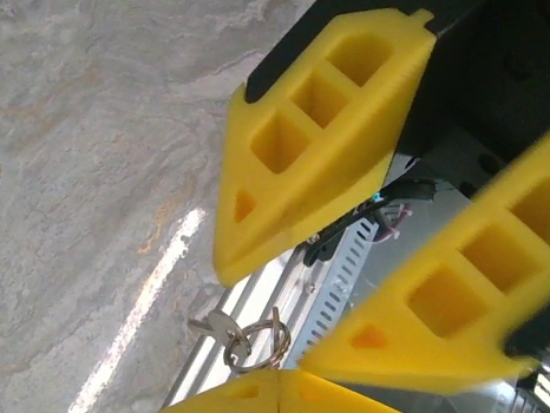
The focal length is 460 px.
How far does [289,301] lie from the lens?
451 mm

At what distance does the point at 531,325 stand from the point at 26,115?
337 mm

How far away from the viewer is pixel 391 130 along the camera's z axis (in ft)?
0.376

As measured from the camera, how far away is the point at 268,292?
437 mm

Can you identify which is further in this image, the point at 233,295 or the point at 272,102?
the point at 233,295

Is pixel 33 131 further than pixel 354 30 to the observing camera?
Yes

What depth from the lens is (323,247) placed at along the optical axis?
47.2 cm

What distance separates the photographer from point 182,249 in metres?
0.388

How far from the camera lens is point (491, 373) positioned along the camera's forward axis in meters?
0.084

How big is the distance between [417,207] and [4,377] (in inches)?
18.32

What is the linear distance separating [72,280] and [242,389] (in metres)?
0.293

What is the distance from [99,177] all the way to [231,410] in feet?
1.019

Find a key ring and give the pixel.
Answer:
(256,339)

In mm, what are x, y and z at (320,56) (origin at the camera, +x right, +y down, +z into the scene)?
(10, -33, 102)

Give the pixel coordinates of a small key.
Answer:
(205, 323)

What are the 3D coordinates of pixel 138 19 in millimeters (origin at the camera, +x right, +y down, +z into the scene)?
(-110, -151, 374)

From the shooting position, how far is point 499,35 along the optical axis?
10.8 centimetres

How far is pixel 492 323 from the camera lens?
0.085 meters

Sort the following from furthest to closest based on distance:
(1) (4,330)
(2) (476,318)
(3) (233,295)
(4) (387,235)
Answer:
(4) (387,235) → (3) (233,295) → (1) (4,330) → (2) (476,318)
